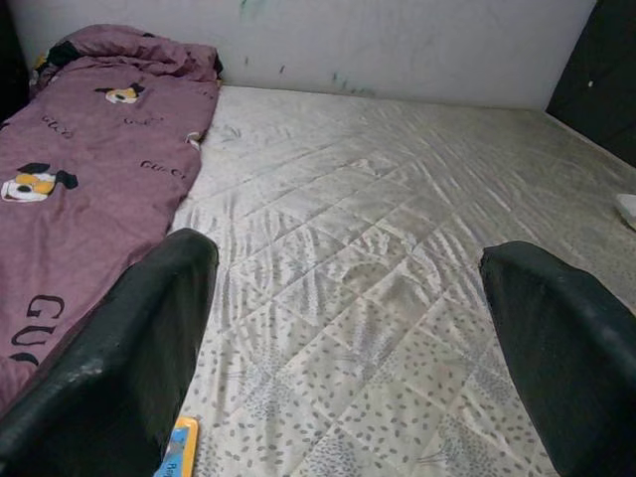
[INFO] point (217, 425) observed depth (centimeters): 43.9
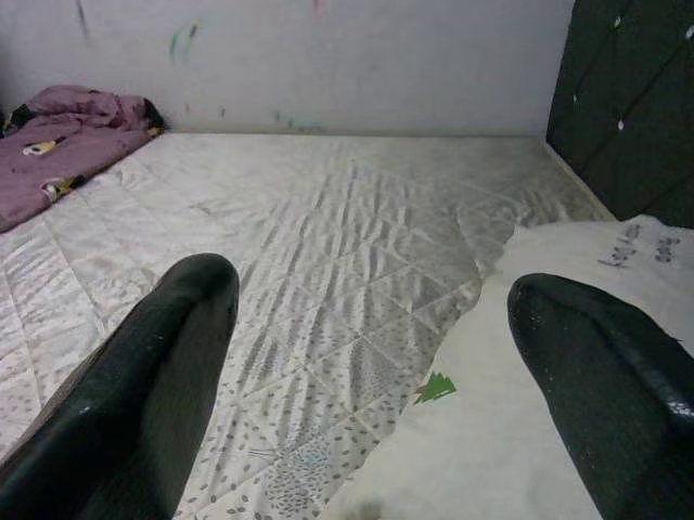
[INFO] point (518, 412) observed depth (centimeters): 35.3
